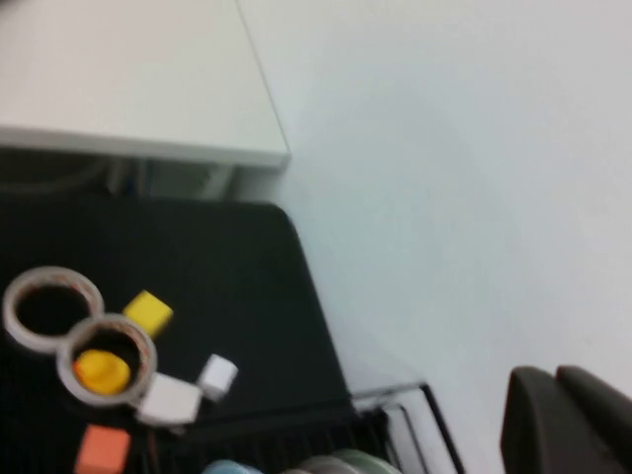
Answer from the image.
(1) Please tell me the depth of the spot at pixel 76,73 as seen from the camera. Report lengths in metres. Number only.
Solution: 0.835
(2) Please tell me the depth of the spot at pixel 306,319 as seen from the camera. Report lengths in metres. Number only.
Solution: 0.763
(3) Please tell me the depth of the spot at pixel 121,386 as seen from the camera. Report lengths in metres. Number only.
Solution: 0.610
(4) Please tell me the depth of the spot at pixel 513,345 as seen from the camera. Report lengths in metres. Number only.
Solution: 0.558
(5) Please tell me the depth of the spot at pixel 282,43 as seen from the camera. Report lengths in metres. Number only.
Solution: 0.937
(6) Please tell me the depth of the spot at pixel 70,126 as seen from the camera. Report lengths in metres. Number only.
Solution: 0.776
